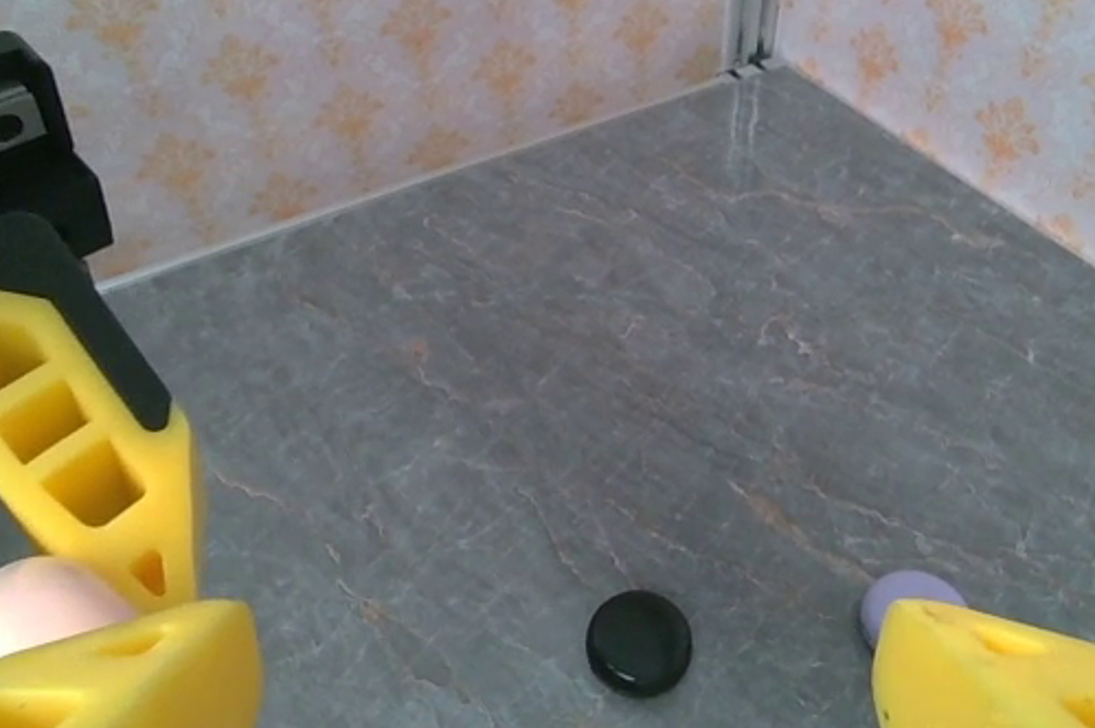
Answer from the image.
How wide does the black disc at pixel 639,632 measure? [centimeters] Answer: Close to 4.7 cm.
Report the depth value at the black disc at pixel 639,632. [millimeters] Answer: Approximately 394 mm.
